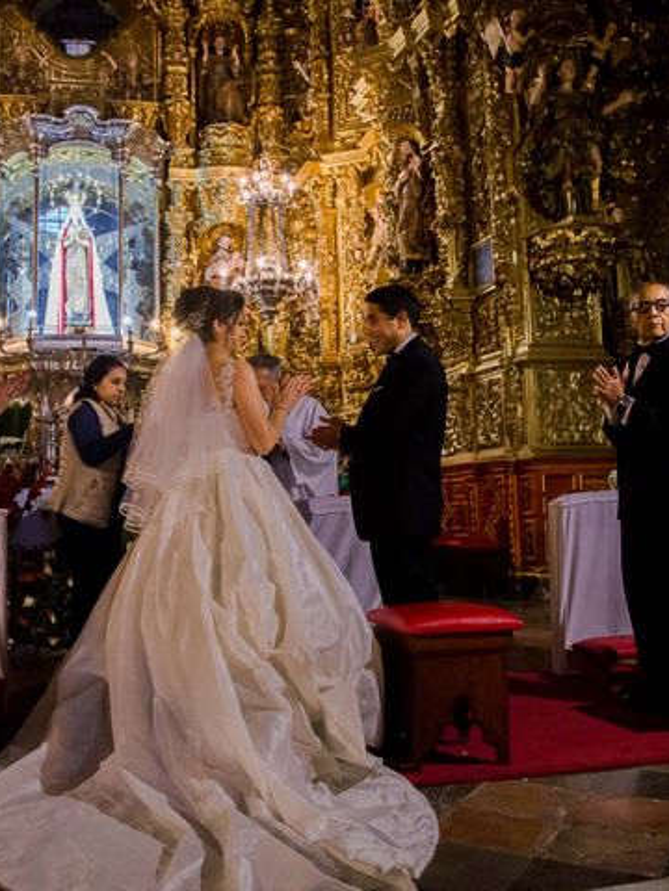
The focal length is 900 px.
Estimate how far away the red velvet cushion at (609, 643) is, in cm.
461.7
